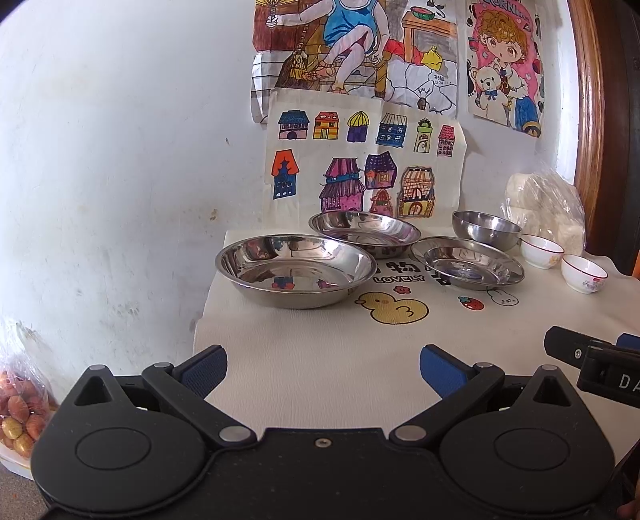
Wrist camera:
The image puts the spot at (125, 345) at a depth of 531 millimeters.
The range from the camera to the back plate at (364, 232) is 459 millimeters.
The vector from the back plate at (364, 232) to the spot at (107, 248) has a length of 458 millimeters.
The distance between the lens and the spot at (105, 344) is 520 millimeters.
